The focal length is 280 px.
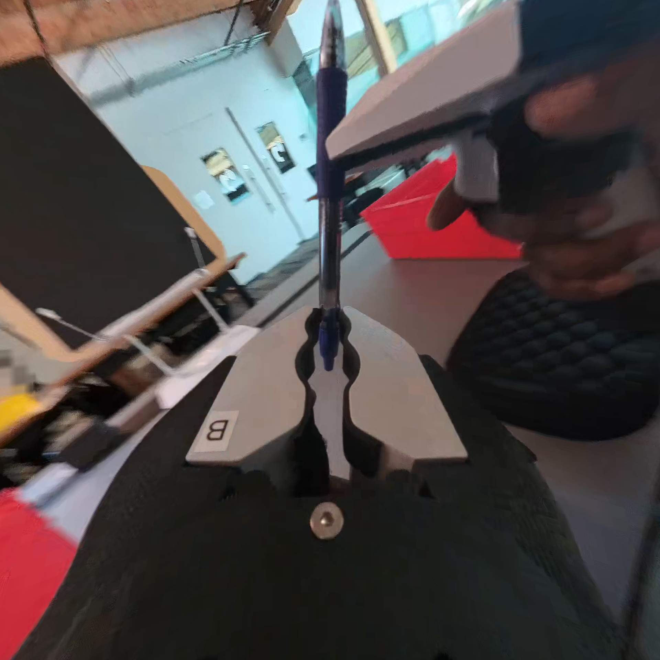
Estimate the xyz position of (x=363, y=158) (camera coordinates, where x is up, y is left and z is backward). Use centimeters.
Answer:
(6.8, -1.3, -11.0)

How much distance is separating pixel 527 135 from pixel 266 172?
562.8 cm

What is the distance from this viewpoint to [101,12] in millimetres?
3013

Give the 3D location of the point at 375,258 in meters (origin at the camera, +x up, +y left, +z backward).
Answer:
(0.153, -0.097, -0.590)

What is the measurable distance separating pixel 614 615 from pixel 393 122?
20.5 cm

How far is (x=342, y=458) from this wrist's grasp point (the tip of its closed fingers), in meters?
0.15

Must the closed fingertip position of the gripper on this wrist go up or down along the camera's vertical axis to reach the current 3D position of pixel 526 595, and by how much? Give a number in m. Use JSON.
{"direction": "down", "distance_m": 0.049}

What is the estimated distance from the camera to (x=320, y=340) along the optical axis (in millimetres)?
135

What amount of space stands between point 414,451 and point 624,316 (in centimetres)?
13.8

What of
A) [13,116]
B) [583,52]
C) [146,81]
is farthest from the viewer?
[146,81]

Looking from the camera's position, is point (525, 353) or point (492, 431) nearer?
point (492, 431)

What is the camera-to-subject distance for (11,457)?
4.247ft

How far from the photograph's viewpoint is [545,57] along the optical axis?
0.222 ft

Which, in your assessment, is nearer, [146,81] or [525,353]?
[525,353]

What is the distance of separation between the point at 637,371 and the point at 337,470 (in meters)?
0.21

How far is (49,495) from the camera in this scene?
0.46m

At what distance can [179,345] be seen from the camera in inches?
75.77

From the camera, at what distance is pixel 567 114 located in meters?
0.07

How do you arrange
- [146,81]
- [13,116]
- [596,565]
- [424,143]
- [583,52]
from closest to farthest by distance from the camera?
[583,52] < [424,143] < [596,565] < [13,116] < [146,81]

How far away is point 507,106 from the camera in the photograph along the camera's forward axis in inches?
3.15

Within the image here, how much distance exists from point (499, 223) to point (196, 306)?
1.84 meters

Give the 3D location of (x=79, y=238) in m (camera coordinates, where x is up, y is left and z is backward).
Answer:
(0.154, 0.421, -0.466)

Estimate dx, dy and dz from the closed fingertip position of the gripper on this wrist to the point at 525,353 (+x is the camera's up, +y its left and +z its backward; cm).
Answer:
(-2.7, -14.5, -6.1)

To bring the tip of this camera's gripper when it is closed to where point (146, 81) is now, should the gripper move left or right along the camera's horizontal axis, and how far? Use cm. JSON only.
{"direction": "left", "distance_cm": 239.8}

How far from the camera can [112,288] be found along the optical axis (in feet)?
1.57

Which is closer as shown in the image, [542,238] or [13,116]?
[542,238]

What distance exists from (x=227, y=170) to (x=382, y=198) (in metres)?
4.99
